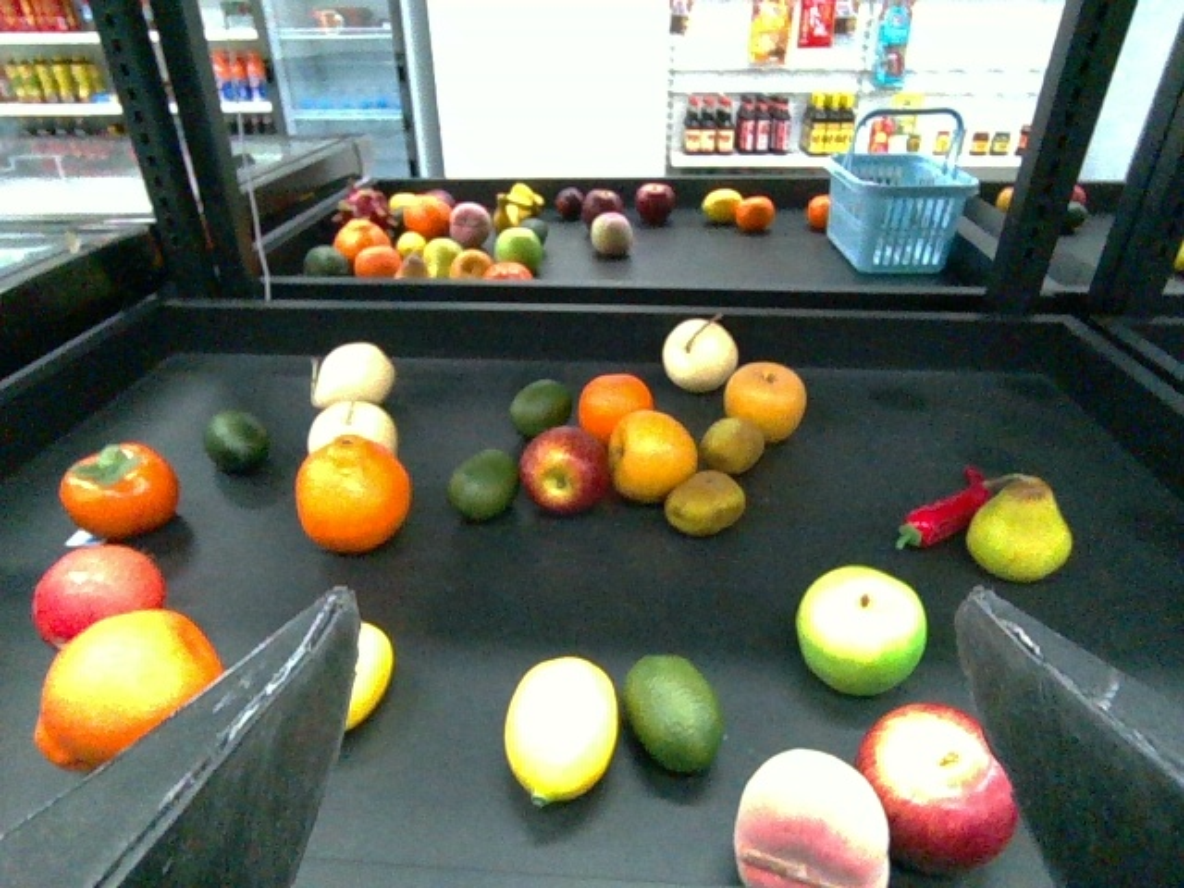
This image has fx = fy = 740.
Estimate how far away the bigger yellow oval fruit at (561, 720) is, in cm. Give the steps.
Physical size ≈ 8.9 cm
Opposite edges: (561, 657), (561, 801)
Size in the image = 801 − 657 = 144 px
Distance = focal length × physical size / size in the image = 740 × 8.9 / 144 = 45.7 cm
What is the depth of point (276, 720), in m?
0.08
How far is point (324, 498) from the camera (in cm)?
62.1
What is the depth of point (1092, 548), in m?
0.64
